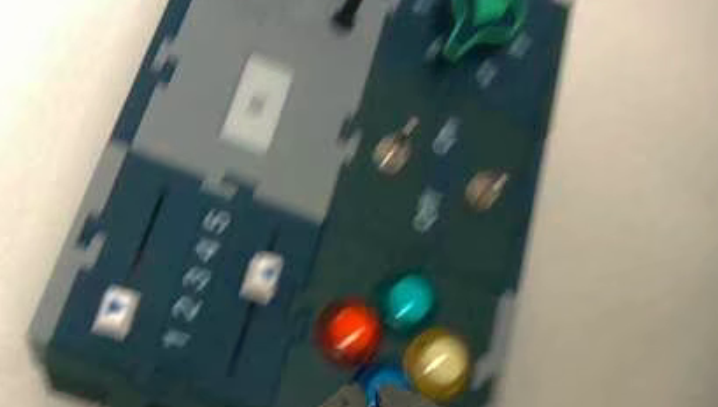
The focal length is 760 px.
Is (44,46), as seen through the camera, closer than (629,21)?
Yes

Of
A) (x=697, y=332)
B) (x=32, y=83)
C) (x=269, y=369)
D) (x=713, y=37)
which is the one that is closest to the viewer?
(x=269, y=369)

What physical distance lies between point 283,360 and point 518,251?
0.474 ft

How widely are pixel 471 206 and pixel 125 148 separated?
181mm

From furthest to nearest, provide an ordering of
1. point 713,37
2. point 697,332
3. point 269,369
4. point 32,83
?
point 713,37, point 697,332, point 32,83, point 269,369

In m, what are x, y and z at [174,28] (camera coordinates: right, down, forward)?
(-0.095, -0.089, 0.397)

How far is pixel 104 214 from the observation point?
0.351m

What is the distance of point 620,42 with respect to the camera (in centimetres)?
58.9

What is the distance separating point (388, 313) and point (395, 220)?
50mm

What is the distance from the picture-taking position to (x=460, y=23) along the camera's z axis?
1.443 ft

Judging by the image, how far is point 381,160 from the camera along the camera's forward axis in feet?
1.331

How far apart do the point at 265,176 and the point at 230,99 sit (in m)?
0.045

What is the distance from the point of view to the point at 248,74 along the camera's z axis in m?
0.400

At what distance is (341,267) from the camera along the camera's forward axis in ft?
1.225

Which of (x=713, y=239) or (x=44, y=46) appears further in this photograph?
(x=713, y=239)

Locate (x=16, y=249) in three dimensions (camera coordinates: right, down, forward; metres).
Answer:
(-0.185, 0.025, 0.401)

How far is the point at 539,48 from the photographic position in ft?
1.542

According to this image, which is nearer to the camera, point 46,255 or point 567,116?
point 46,255

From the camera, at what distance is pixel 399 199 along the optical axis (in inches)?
15.74

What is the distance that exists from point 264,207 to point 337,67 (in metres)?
0.093

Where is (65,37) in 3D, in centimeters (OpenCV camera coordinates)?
(-17.4, -9.8, 45.3)

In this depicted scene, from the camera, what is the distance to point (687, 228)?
1.807ft

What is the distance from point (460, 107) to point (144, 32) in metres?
0.198
